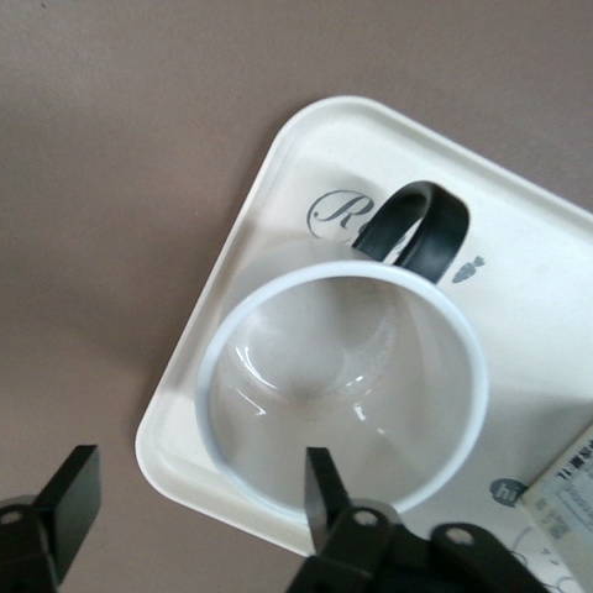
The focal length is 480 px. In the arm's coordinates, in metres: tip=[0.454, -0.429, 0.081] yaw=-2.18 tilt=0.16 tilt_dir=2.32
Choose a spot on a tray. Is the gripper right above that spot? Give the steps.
Tray: pixel (533, 278)
Spot straight below the gripper: (217, 378)
Offset right in the image ~ 0.155 m
Offset up in the image ~ 0.053 m
Image right, in the arm's axes = (cos(yaw), sin(yaw)) = (cos(-2.18), sin(-2.18)) = (-0.572, -0.820)
Image up, in the arm's axes = (-sin(yaw), cos(yaw)) = (0.820, -0.572)
Move = offset right * image right + offset up * image up = 0.155 * (-0.572, -0.820) + 0.053 * (0.820, -0.572) = (-0.045, -0.157) m
Goal = tip + move = (0.454, -0.429) + (-0.045, -0.157) = (0.409, -0.586) m
Distance to move = sqrt((-0.045)**2 + (-0.157)**2) = 0.163 m
Lined up (within 0.02 m)? 0.163 >= 0.02, so no
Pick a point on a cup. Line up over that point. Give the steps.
Cup: pixel (339, 351)
Spot straight below the gripper: (217, 378)
Offset right in the image ~ 0.062 m
Offset up in the image ~ 0.016 m
Image right, in the arm's axes = (cos(yaw), sin(yaw)) = (cos(-2.18), sin(-2.18)) = (-0.572, -0.820)
Image up, in the arm's axes = (-sin(yaw), cos(yaw)) = (0.820, -0.572)
Move = offset right * image right + offset up * image up = 0.062 * (-0.572, -0.820) + 0.016 * (0.820, -0.572) = (-0.022, -0.060) m
Goal = tip + move = (0.454, -0.429) + (-0.022, -0.060) = (0.432, -0.489) m
Distance to move = sqrt((-0.022)**2 + (-0.060)**2) = 0.064 m
Lined up already (within 0.02 m)? 0.064 >= 0.02, so no
